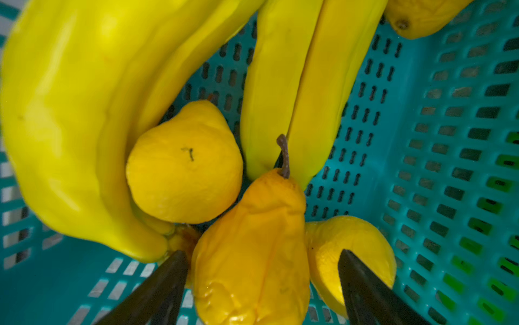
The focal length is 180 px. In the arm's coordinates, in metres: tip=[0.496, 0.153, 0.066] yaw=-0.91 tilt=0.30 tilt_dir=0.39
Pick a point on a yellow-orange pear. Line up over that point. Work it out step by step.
Yellow-orange pear: pixel (253, 247)
Spot straight below the gripper: (259, 260)
Error right in the picture ≈ -0.004 m
Error up in the picture ≈ 0.012 m
Picture right, in the arm's axes = (cos(yaw), sin(yaw)) = (cos(-0.91), sin(-0.91)) = (0.614, -0.790)
Picture up, in the arm's axes = (-sin(yaw), cos(yaw)) = (0.790, 0.614)
Move = error right × picture right + error up × picture up = -0.004 × (0.614, -0.790) + 0.012 × (0.790, 0.614) = (0.007, 0.011) m
New position = tip + move = (0.496, 0.153) + (0.007, 0.011) = (0.503, 0.164) m
Distance to move = √(0.007² + 0.011²) = 0.013 m
Lined up already (within 0.02 m)? 0.013 < 0.02, so yes
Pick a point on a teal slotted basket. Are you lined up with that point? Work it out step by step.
Teal slotted basket: pixel (421, 141)
Spot straight below the gripper: (259, 260)
Error right in the picture ≈ 0.113 m
Error up in the picture ≈ 0.054 m
Picture right, in the arm's axes = (cos(yaw), sin(yaw)) = (cos(-0.91), sin(-0.91)) = (0.614, -0.790)
Picture up, in the arm's axes = (-sin(yaw), cos(yaw)) = (0.790, 0.614)
Move = error right × picture right + error up × picture up = 0.113 × (0.614, -0.790) + 0.054 × (0.790, 0.614) = (0.112, -0.056) m
New position = tip + move = (0.496, 0.153) + (0.112, -0.056) = (0.608, 0.097) m
Distance to move = √(0.112² + (-0.056)²) = 0.125 m
Lined up (within 0.02 m)? 0.125 ≥ 0.02, so no
